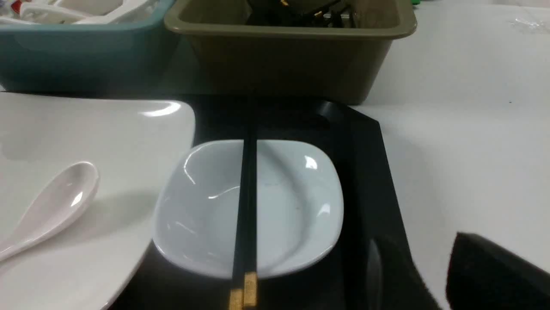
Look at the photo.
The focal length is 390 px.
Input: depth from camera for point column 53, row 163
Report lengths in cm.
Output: 33.2 cm.
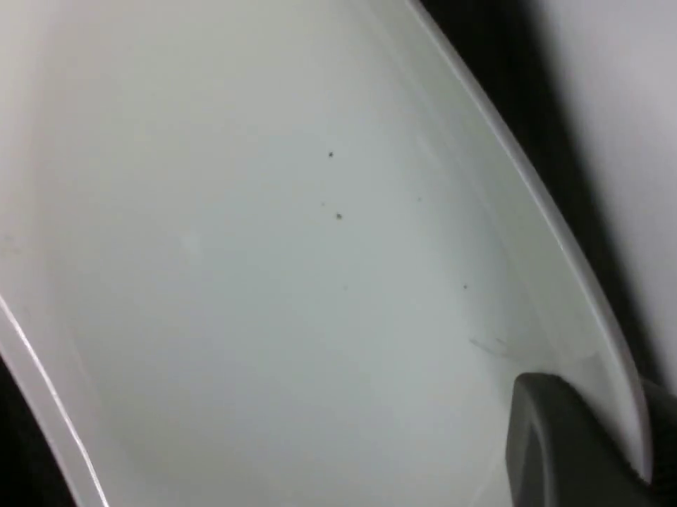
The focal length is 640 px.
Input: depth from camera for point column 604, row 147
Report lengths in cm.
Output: 18.0 cm.
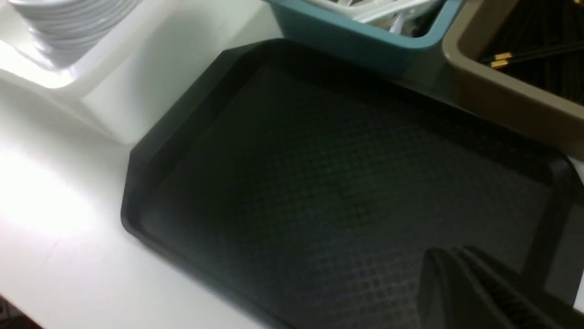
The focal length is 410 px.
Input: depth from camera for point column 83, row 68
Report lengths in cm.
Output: 35.1 cm.
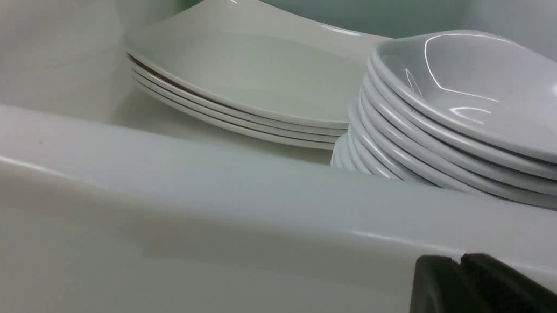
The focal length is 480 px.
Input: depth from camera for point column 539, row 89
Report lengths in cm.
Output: 26.6 cm.
